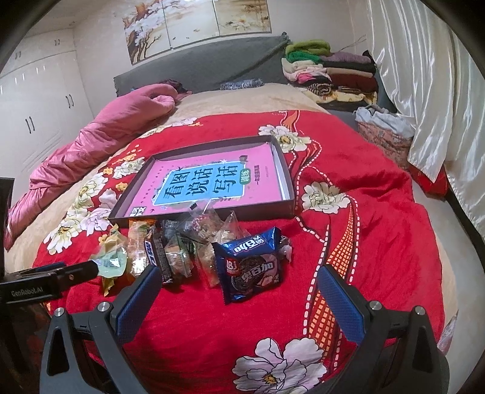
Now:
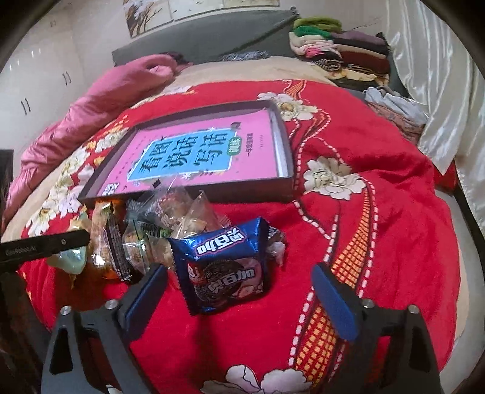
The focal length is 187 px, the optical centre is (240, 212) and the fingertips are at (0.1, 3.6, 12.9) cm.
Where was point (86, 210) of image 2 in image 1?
[118, 228]
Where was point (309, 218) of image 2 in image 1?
[308, 228]
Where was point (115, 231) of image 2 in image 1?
[159, 243]
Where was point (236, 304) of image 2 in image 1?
[259, 292]
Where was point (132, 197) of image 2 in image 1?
[165, 217]
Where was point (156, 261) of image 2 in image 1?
[196, 264]
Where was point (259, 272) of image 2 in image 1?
[276, 265]
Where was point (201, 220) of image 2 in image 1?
[231, 232]
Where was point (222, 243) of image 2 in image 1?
[251, 244]
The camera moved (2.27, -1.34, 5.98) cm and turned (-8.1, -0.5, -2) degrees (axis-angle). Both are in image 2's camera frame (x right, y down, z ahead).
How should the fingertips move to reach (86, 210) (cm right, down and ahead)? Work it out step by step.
Match in image 1: (118, 228)
Lens distortion: too large to triangulate
Depth by eye ≈ 20.1 cm
Right of the camera ≈ -22.3 cm
Down from the camera ≈ -0.2 cm
From the fingertips = (right, down, depth) − fingertips = (-22.3, -0.2, 20.1) − (0.1, 3.6, 12.9) = (-22.4, -3.8, 7.2) cm
If I closed now, would that point be between the fingertips? no
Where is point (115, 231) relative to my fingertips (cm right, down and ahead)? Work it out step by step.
Match in image 1: (159, 243)
Lens distortion: too large to triangulate
Depth by eye ≈ 14.7 cm
Right of the camera ≈ -11.7 cm
Down from the camera ≈ 1.8 cm
From the fingertips = (right, down, depth) − fingertips = (-11.7, 1.8, 14.7) − (0.1, 3.6, 12.9) = (-11.8, -1.8, 1.8) cm
If I closed now, would that point be between the fingertips? no
